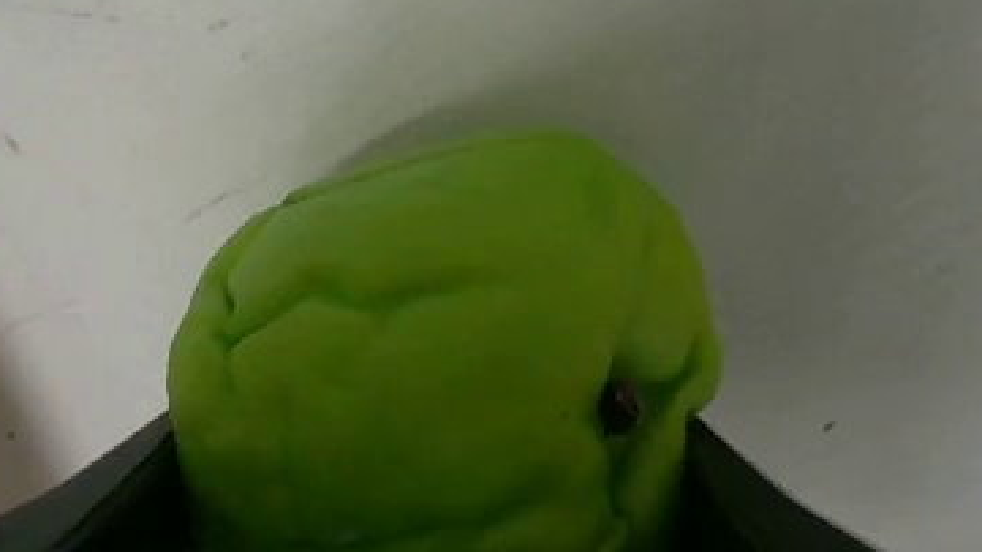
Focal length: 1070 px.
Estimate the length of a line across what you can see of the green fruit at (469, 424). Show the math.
Actual size ~ 6.3 cm
Opposite edges: (188, 489), (719, 368)
Size in the image = sqrt((719 - 188)**2 + (489 - 368)**2) = 545 px
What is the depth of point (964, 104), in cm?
14.2
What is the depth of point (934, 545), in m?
0.19
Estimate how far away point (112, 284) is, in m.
0.17
